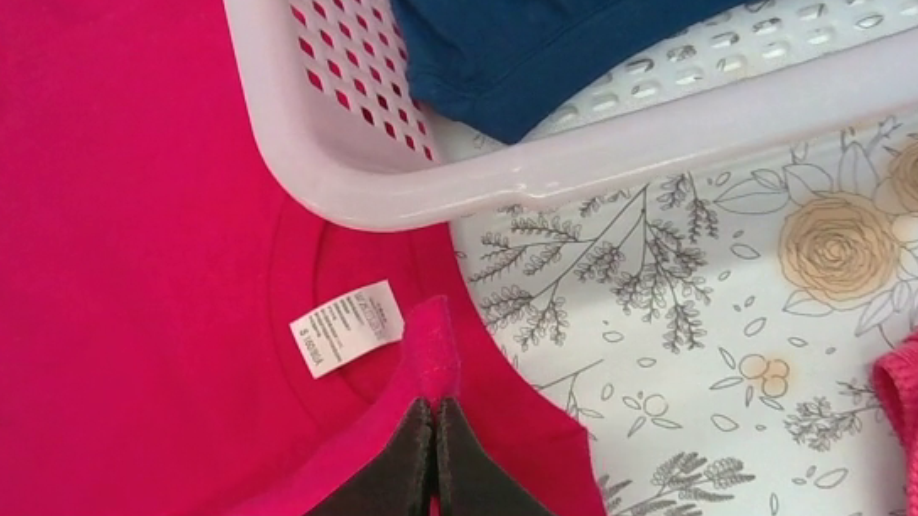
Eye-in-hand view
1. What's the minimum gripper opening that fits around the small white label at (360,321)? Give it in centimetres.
2.4 centimetres.
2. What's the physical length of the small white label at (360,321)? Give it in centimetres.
4.0 centimetres.
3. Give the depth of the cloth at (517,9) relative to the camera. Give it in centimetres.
24.8 centimetres.
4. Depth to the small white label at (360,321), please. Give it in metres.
0.254 metres.
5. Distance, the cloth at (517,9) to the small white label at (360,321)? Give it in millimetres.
132 millimetres.
